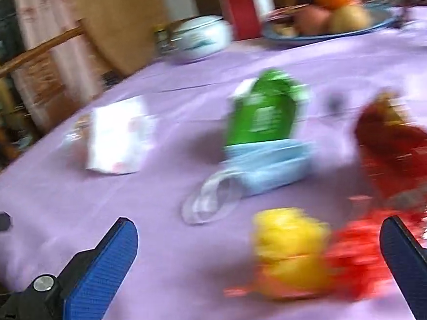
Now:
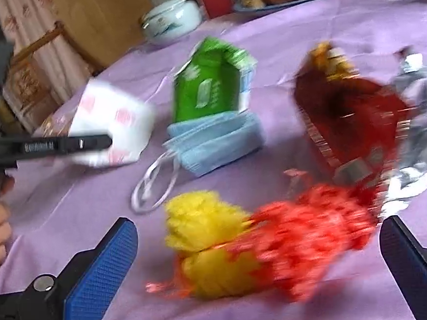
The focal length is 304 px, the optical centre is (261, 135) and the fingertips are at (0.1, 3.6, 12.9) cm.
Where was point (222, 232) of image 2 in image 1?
[307, 244]
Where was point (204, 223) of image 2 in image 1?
[293, 235]
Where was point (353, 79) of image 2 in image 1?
[410, 125]
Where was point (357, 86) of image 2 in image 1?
[413, 132]
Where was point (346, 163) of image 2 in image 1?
[399, 193]
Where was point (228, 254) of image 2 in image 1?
[309, 262]
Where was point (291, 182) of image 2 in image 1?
[353, 205]
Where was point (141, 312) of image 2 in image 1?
[220, 314]
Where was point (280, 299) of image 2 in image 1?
[351, 301]
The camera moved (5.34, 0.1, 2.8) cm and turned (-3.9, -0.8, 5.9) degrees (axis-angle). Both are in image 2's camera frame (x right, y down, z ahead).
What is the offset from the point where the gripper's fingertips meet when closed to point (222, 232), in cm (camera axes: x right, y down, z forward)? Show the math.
Match in image 1: (307, 244)
Lens distortion: small
With the camera's turn undone = (307, 244) rotated by (3.9, 0.8, -5.9) degrees = (320, 216)
Disparity in x = 320 − 222 = 98 px
Pixels from centre = 320 − 261 = 59 px
Depth = (focal length × move right − pixels from centre × move ahead) / disparity = (304 × 5.34 − 59 × 2.8) / 98 = (1623.36 − 165.2) / 98 = 1458.16 / 98 = 14.9 cm
Right of the camera ≈ -2.0 cm
Down from the camera ≈ 5.0 cm
Offset = (right, down, depth) − fingertips = (-2.0, 5.0, 14.9) − (0.1, 3.6, 12.9) = (-2.1, 1.4, 2.0) cm
Between the fingers? no
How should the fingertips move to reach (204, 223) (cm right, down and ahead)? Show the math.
Match in image 1: (293, 235)
Lens distortion: small
With the camera's turn undone = (293, 235) rotated by (3.9, 0.8, -5.9) degrees = (306, 209)
Disparity in x = 306 − 204 = 102 px
Pixels from centre = 306 − 261 = 45 px
Depth = (focal length × move right − pixels from centre × move ahead) / disparity = (304 × 5.34 − 45 × 2.8) / 102 = (1623.36 − 126) / 102 = 1497.36 / 102 = 14.7 cm
Right of the camera ≈ -2.9 cm
Down from the camera ≈ 4.4 cm
Offset = (right, down, depth) − fingertips = (-2.9, 4.4, 14.7) − (0.1, 3.6, 12.9) = (-3.0, 0.8, 1.8) cm
Between the fingers? maybe
